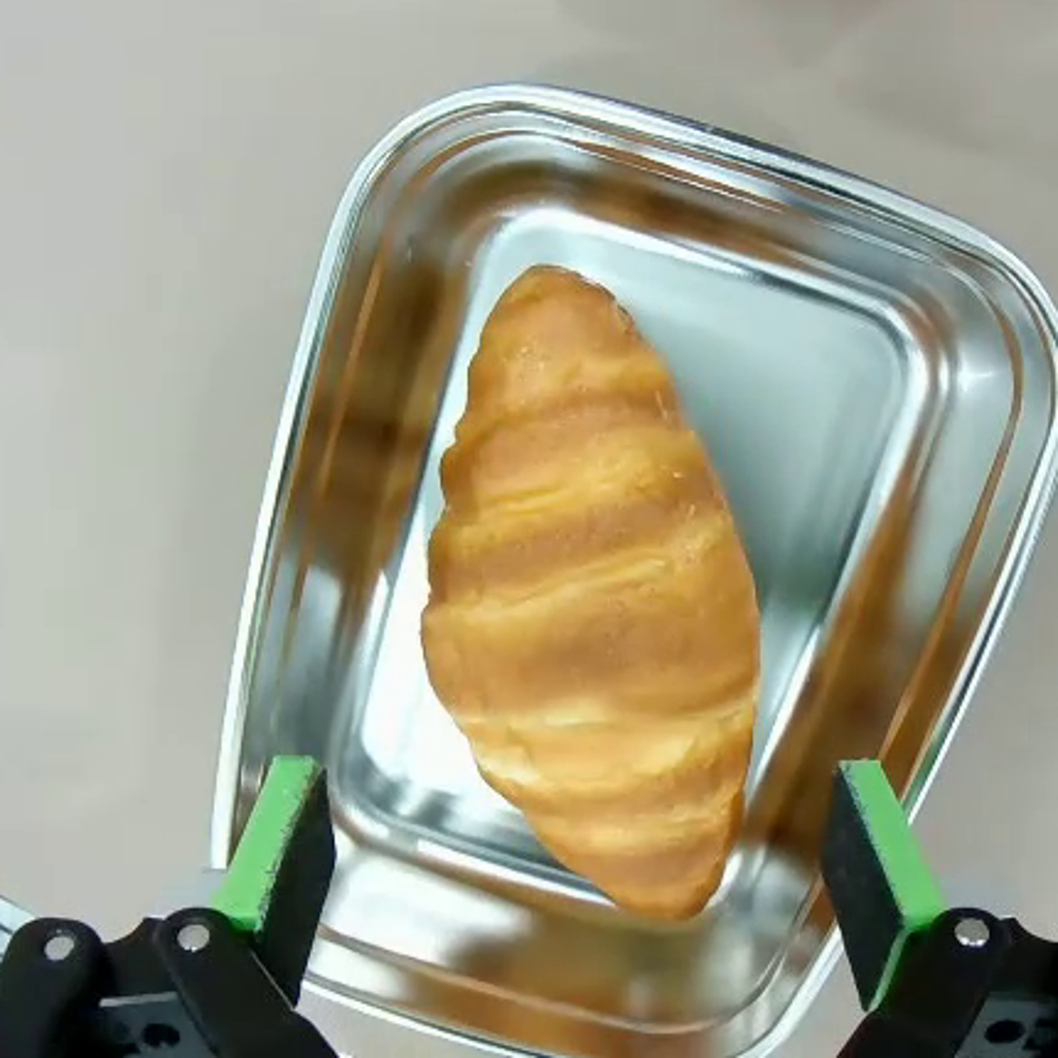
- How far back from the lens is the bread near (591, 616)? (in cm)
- Approx. 16.1 centimeters.
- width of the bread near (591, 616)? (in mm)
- Approx. 64 millimeters.
